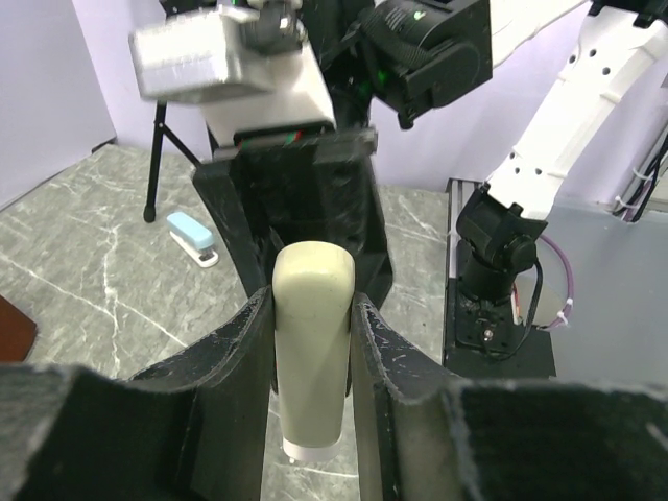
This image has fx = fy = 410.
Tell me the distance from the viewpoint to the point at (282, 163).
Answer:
approximately 18.8 cm
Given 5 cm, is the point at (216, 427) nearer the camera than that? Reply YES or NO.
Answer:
NO
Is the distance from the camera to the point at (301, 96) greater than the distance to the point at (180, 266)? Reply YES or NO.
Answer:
NO
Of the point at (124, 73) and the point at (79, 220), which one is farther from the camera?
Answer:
the point at (124, 73)
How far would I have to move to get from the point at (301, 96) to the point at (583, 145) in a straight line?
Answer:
approximately 34.4 cm
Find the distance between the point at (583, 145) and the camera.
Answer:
approximately 39.6 cm
